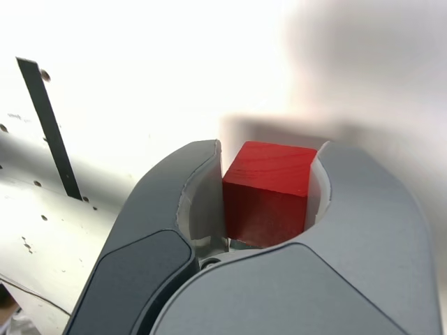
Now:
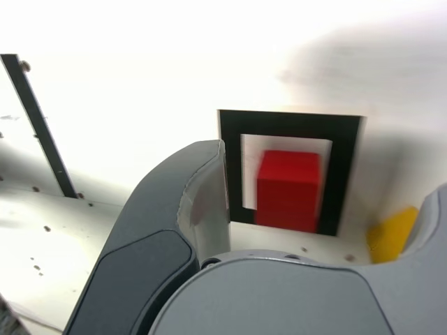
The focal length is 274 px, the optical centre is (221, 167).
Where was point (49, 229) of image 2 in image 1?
[46, 219]
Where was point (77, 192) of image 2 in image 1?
[82, 195]
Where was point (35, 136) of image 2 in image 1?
[44, 139]
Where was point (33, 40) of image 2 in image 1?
[59, 56]
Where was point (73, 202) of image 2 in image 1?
[76, 202]
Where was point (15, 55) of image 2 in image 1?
[36, 64]
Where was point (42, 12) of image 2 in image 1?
[73, 34]
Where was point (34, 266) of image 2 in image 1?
[24, 244]
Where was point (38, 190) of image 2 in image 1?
[40, 185]
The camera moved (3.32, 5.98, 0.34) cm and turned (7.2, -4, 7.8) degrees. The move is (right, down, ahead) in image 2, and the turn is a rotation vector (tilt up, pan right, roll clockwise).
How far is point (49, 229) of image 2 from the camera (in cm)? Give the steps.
Same point in image 1: (46, 219)
Lens distortion: small
Without the rotation = (46, 219) rotated by (-7.2, 4, -7.8) degrees = (77, 275)
Parallax in y = 275 - 229 = 46 px
Pixels from centre = 275 - 167 = 108 px
Depth = (focal length · move down - pixels from centre · move ahead) / parallax = (274 · 5.98 - 108 · 0.34) / 46 = (1638.52 - 36.72) / 46 = 1601.8 / 46 = 34.8 cm
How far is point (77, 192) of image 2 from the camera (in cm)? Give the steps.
Same point in image 1: (82, 195)
Lens distortion: small
Without the rotation = (82, 195) rotated by (-7.2, 4, -7.8) degrees = (109, 246)
Parallax in y = 246 - 192 = 54 px
Pixels from centre = 246 - 167 = 79 px
Depth = (focal length · move down - pixels from centre · move ahead) / parallax = (274 · 5.98 - 79 · 0.34) / 54 = (1638.52 - 26.86) / 54 = 1611.66 / 54 = 29.8 cm
